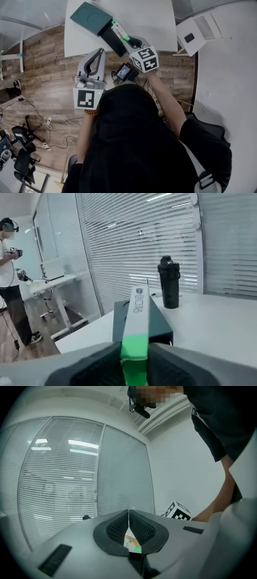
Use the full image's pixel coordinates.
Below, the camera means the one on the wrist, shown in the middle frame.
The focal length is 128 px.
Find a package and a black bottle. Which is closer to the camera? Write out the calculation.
Package: at (138, 320), depth: about 12.3 cm
Black bottle: at (168, 283), depth: about 49.1 cm
Comparison: 12.3 < 49.1
Closer: package
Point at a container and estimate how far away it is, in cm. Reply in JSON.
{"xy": [161, 325], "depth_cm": 32.2}
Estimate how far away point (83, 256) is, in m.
1.350
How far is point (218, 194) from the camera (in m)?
0.413
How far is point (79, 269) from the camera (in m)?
1.529
